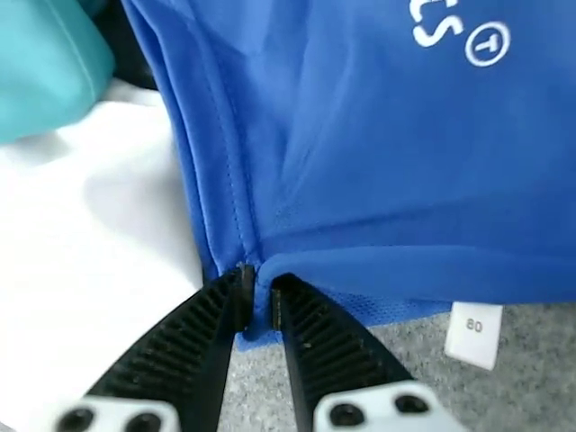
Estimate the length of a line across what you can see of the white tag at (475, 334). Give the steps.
True size ≈ 1.8 cm
Edges: (447, 330), (499, 338)
Size in pixels = sqrt((499 - 447)^2 + (338 - 330)^2) = 53 px
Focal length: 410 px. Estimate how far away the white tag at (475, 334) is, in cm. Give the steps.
Depth = focal length * true size / size in pixels = 410 * 1.8 / 53 = 13.9 cm
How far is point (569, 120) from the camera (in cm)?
12.9
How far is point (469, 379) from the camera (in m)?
0.146
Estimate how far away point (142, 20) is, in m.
0.130
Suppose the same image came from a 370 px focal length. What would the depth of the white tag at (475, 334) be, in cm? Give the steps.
Depth = focal length * true size / size in pixels = 370 * 1.8 / 53 = 12.6 cm
